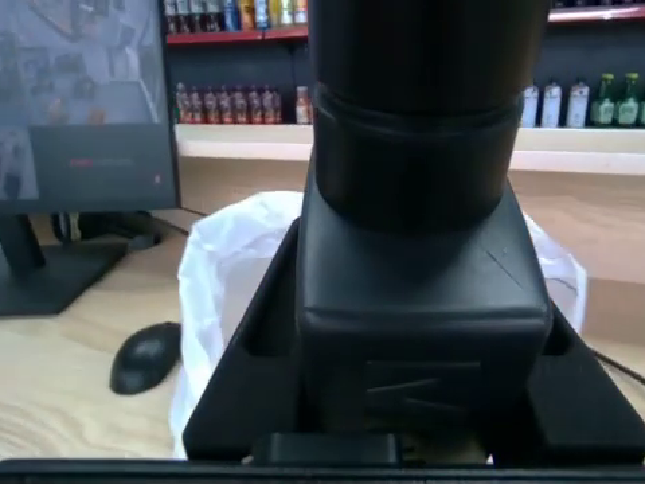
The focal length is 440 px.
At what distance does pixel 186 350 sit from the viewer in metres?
0.32

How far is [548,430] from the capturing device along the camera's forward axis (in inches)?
2.50

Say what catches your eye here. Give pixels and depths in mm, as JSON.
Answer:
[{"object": "scanner", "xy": [410, 202], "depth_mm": 66}]

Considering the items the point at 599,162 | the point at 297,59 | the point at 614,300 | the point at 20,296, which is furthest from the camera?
the point at 297,59

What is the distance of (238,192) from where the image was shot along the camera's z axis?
67.5 centimetres

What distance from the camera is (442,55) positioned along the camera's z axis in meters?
0.05

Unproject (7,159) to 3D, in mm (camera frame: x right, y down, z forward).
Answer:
(-379, -100, 561)

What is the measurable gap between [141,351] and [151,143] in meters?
0.25

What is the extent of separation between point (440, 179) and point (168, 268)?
2.061 feet

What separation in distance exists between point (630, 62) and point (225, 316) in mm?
1904

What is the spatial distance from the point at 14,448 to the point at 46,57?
1.387 feet

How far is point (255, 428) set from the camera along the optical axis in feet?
0.22

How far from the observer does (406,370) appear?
63mm

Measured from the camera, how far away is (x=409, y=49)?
0.177 feet

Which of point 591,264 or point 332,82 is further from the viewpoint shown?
point 591,264

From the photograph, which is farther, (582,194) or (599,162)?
(582,194)

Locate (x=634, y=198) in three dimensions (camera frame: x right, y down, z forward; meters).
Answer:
(0.353, -0.049, 0.468)

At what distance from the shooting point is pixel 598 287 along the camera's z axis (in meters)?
0.51
